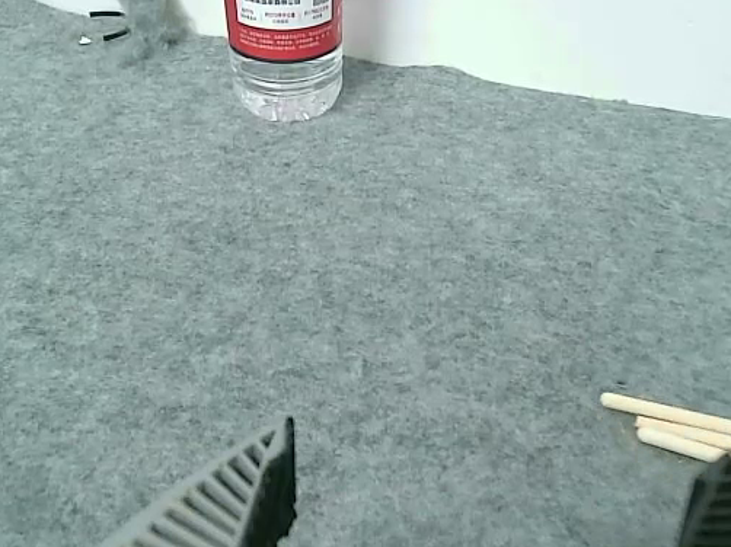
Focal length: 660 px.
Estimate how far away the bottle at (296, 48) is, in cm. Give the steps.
True span ≈ 5.7 cm
Opposite edges: (230, 48), (340, 48)
Span in pixels = 340 - 230 = 110 px
Distance from the camera = focal length * true span / span in pixels = 660 * 5.7 / 110 = 34.2 cm
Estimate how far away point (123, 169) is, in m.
0.333
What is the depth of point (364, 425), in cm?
23.0
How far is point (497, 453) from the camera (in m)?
0.223
